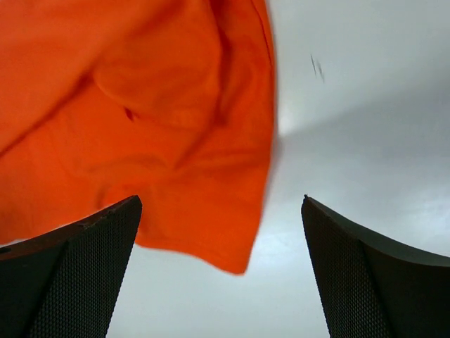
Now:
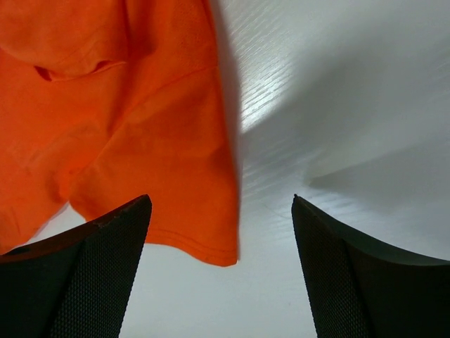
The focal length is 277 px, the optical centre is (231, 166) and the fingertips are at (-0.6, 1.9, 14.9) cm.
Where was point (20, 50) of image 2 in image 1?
[119, 96]
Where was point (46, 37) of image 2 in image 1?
[148, 96]
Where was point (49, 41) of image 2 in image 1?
[150, 100]
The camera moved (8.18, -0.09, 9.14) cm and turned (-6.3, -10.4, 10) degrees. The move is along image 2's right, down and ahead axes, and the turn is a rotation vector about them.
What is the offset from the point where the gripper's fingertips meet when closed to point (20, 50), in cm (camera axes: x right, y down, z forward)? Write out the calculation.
In image 1: (119, 96)
Lens distortion: small
Corrected for the turn = (119, 96) rotated by (6.3, 10.4, -10) degrees = (159, 84)
Shift in x = 159 − 20 = 139 px
Pixels from centre = 159 − 231 = -72 px
Depth = (focal length × move right − pixels from centre × move ahead) ÷ shift = (277 × 8.18 − (-72) × 9.14) ÷ 139 = (2265.86 − (-658.08)) ÷ 139 = 2923.94 ÷ 139 = 21.0 cm
Right of the camera ≈ -16.2 cm
Down from the camera ≈ -9.0 cm
Offset = (right, down, depth) − fingertips = (-16.2, -9.0, 21.0) − (-0.6, 1.9, 14.9) = (-15.6, -10.9, 6.1) cm
Between the fingers? no
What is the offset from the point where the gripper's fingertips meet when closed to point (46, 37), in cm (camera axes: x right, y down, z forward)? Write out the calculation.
In image 1: (148, 96)
Lens distortion: small
Corrected for the turn = (148, 96) rotated by (6.3, 10.4, -10) degrees = (185, 77)
Shift in x = 185 − 46 = 139 px
Pixels from centre = 185 − 231 = -46 px
Depth = (focal length × move right − pixels from centre × move ahead) ÷ shift = (277 × 8.18 − (-46) × 9.14) ÷ 139 = (2265.86 − (-420.44)) ÷ 139 = 2686.3 ÷ 139 = 19.3 cm
Right of the camera ≈ -13.0 cm
Down from the camera ≈ -9.2 cm
Offset = (right, down, depth) − fingertips = (-13.0, -9.2, 19.3) − (-0.6, 1.9, 14.9) = (-12.4, -11.1, 4.4) cm
Between the fingers? no
